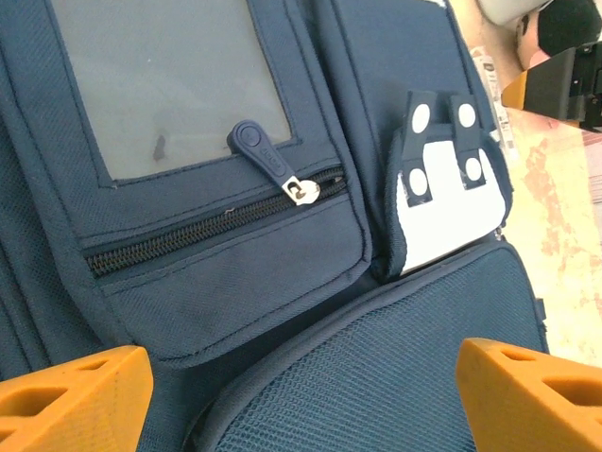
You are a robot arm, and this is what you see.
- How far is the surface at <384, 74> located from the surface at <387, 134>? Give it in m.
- Roughly 0.034 m
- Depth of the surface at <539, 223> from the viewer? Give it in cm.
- Roughly 46.6 cm
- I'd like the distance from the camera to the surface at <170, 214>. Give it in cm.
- Roughly 12.5 cm
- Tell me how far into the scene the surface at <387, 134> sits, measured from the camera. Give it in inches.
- Roughly 7.3 in
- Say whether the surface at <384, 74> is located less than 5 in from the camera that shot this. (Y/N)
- N
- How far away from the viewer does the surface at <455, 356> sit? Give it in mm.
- Roughly 181 mm
